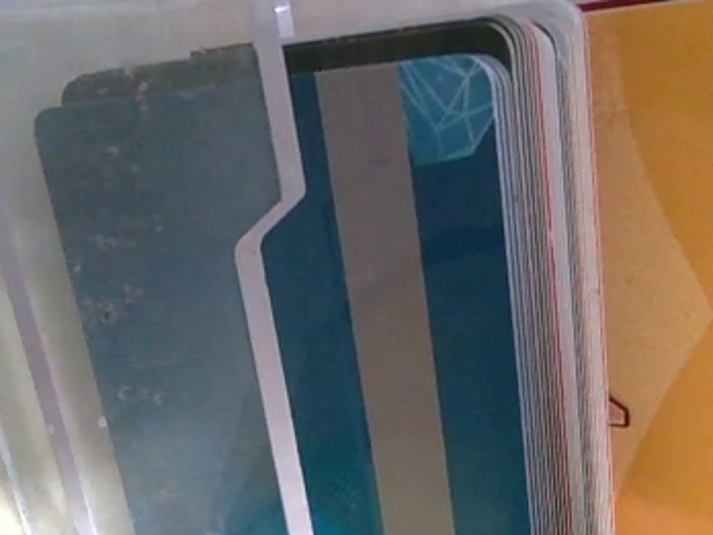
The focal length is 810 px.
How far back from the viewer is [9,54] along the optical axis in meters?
0.101

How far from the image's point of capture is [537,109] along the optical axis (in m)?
0.076

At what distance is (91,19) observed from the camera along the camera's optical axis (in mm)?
106

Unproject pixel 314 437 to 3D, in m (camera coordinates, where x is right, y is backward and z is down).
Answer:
(-0.005, -0.090, 0.019)

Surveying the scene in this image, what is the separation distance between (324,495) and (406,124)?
0.141ft

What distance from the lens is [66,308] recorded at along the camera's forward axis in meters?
0.108

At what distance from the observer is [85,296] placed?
0.334 feet

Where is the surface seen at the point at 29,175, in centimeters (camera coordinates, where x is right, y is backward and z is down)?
(-4.0, -10.3, -1.1)

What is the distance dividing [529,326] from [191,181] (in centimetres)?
3.8

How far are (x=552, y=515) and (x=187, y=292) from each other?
0.151ft

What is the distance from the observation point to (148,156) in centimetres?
8.9

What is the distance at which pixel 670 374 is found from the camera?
9.8 cm

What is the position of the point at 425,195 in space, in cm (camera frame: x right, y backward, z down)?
(0.7, -7.7, -0.7)

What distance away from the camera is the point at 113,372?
0.333ft

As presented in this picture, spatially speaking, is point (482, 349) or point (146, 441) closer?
point (482, 349)

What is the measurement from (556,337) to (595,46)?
0.117ft

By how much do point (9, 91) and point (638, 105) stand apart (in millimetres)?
75

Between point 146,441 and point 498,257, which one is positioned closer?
point 498,257

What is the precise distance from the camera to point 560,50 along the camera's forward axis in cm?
7.9

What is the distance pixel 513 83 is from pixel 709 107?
0.030 meters

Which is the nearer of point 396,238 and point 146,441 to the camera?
point 396,238
